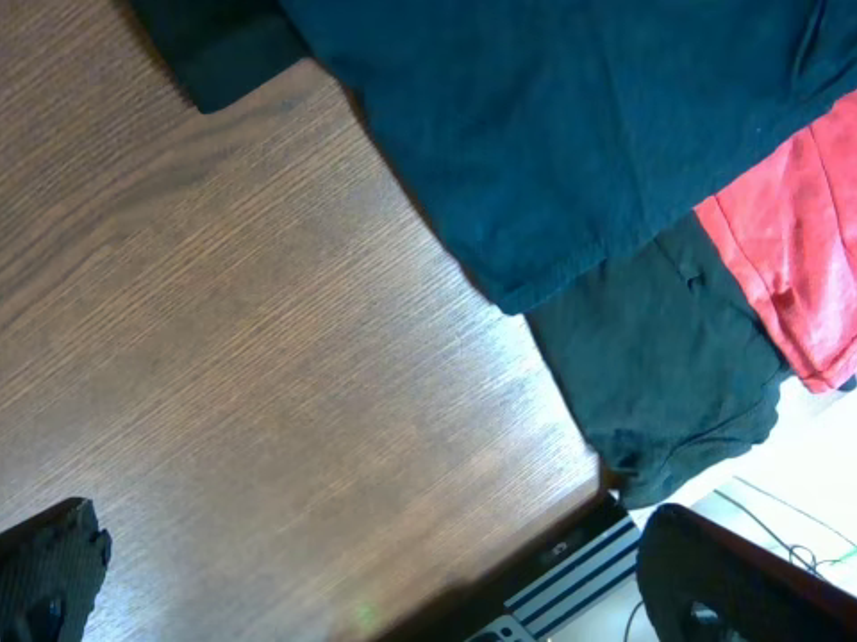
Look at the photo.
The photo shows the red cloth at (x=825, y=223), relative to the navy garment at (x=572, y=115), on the right.
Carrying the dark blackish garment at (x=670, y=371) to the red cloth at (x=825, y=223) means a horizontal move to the right in the frame.
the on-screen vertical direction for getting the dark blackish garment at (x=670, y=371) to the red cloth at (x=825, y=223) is up
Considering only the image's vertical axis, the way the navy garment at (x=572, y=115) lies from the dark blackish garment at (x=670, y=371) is up.
